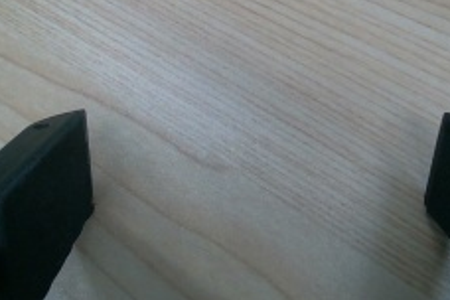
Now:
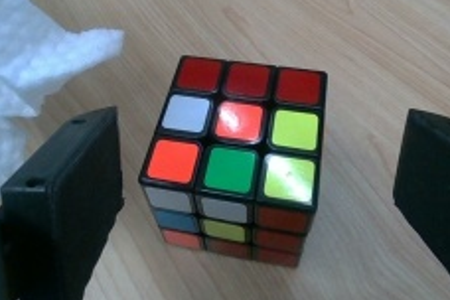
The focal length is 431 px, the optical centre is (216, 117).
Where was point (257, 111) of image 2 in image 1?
out of view
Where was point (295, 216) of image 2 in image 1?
out of view
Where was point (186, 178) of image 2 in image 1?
out of view
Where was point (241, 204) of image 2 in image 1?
out of view
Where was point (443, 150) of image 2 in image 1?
on the gripper
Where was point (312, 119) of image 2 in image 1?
out of view
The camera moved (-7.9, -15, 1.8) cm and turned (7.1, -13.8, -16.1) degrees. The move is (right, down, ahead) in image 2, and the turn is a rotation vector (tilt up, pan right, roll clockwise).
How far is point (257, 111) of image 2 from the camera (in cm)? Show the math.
Same point in image 1: out of view, so can't triangulate
Estimated depth ~ 14.6 cm
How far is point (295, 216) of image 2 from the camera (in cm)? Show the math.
Same point in image 1: out of view, so can't triangulate
Estimated depth ~ 12.9 cm
